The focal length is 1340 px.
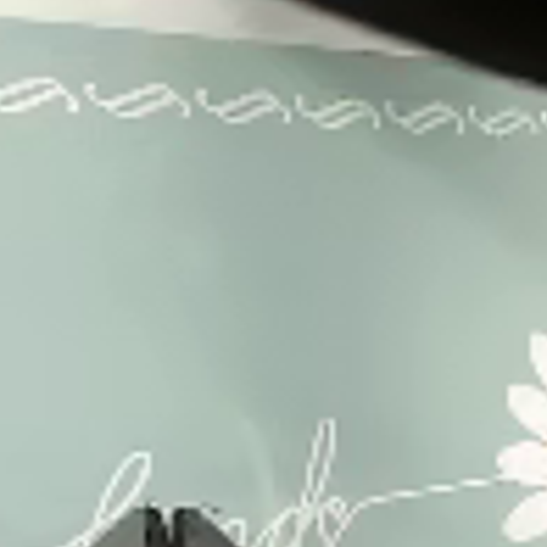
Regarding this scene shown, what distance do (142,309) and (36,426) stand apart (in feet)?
0.144

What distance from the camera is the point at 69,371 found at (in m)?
0.340

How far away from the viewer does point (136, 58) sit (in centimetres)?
35.9

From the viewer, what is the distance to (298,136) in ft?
1.286

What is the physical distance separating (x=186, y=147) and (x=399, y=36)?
0.269ft

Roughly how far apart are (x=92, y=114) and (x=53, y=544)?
11.1 cm

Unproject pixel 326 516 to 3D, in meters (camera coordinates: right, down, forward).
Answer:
(0.015, 0.071, 0.389)

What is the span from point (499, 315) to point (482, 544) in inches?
2.91

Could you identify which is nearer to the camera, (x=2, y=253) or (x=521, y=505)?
(x=2, y=253)

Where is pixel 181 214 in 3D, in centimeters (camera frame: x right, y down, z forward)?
(-2.5, -1.6, 36.4)

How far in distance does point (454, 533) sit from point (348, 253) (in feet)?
0.315

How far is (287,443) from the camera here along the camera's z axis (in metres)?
0.382

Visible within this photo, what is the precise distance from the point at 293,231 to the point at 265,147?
2.5 centimetres

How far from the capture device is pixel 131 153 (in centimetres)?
35.6

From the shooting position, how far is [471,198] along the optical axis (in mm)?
435

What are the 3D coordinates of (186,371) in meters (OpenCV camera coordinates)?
(-0.023, 0.027, 0.363)

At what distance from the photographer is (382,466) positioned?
1.326 feet

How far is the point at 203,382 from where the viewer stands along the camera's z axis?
1.200 feet

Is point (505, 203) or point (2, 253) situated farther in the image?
point (505, 203)

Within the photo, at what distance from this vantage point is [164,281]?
360 millimetres

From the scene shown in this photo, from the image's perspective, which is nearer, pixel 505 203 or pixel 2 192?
pixel 2 192
